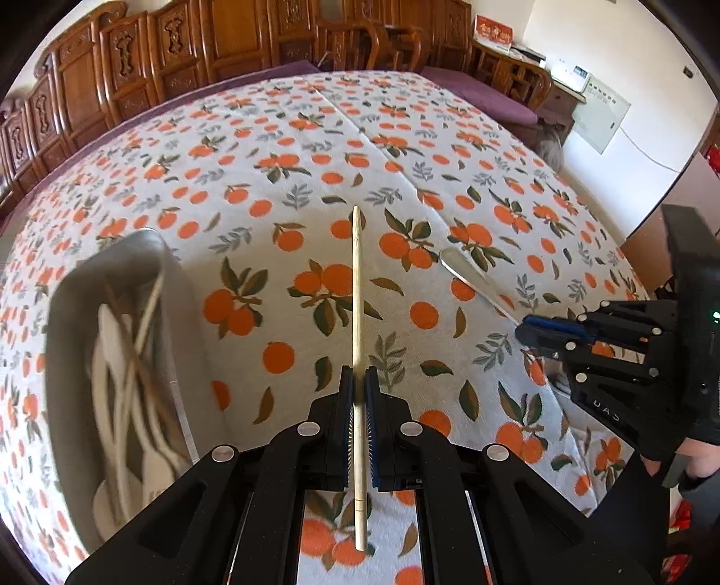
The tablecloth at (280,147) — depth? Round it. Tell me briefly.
The tablecloth at (280,147) sits 11 inches from the camera.
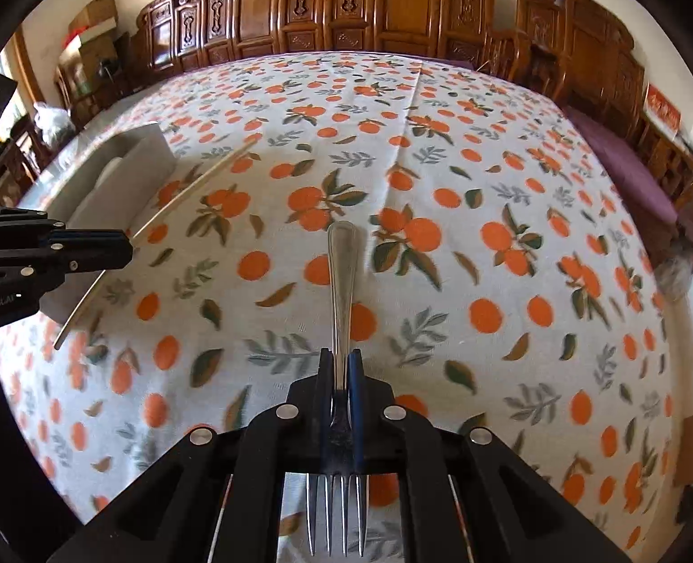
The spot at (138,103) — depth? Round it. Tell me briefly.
The spot at (138,103) sits 18 inches from the camera.
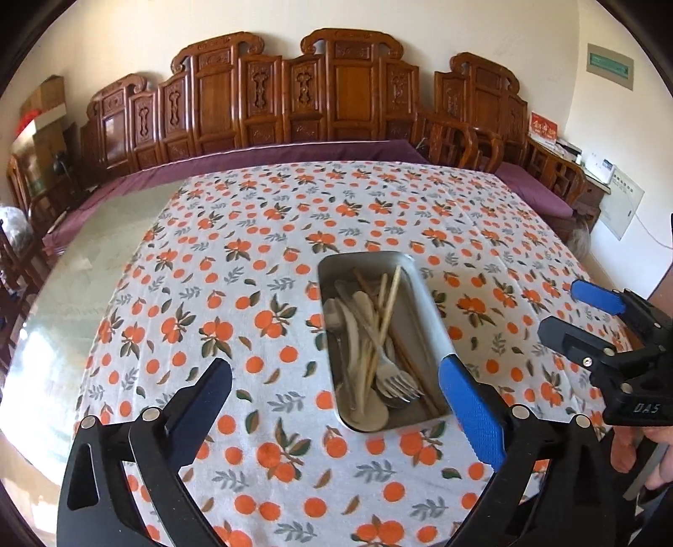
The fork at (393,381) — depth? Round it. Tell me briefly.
The fork at (393,381) sits 10 inches from the camera.
